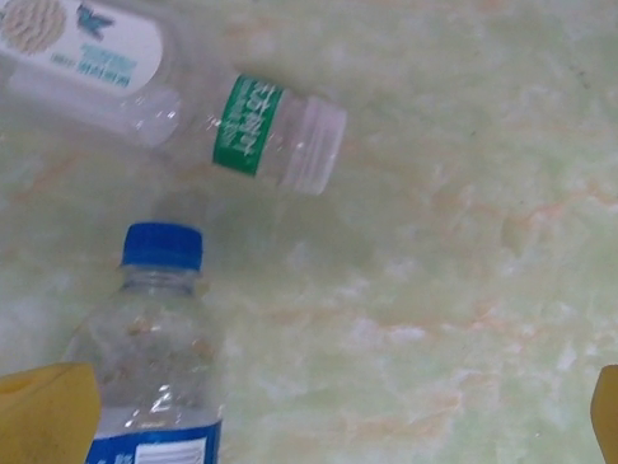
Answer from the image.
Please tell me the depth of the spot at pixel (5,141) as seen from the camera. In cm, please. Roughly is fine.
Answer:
23 cm.
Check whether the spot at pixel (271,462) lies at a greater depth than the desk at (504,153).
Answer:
No.
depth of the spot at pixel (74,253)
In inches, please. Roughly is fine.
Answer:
9 in.
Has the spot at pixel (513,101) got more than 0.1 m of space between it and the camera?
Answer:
Yes.
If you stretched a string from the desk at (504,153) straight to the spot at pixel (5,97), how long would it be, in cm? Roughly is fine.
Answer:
24 cm.
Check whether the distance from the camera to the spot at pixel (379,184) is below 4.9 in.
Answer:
No.
